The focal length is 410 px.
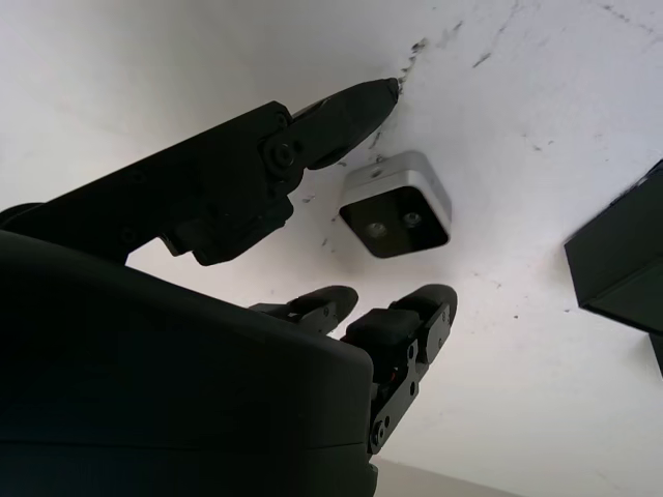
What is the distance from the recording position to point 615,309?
0.519ft

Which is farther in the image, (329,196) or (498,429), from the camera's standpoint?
(498,429)

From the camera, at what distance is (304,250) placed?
8.65 inches

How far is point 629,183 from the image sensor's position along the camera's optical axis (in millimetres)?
157

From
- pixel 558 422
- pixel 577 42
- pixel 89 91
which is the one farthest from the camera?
pixel 558 422

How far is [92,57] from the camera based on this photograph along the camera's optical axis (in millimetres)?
164

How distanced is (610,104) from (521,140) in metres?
0.030

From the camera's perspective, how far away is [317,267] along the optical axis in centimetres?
22.3

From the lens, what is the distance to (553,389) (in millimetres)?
279

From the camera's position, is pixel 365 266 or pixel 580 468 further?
pixel 580 468

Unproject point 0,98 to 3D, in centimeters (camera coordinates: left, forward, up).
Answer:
(15.6, 18.6, 6.9)

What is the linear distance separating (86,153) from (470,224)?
19.0cm

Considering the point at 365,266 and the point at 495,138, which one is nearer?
the point at 495,138

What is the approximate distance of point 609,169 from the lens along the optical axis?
155mm

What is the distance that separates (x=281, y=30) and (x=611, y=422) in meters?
0.338

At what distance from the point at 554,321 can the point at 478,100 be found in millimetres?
142

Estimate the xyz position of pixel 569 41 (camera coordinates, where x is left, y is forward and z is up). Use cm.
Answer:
(-7.2, 12.8, 6.6)

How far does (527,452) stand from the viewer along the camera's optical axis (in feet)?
1.187

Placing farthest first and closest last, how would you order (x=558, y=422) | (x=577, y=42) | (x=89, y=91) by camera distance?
1. (x=558, y=422)
2. (x=89, y=91)
3. (x=577, y=42)

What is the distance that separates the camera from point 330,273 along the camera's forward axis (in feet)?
0.737

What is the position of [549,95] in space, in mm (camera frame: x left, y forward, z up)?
(-73, 140, 54)

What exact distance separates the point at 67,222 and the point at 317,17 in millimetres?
111

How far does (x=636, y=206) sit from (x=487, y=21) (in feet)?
0.296
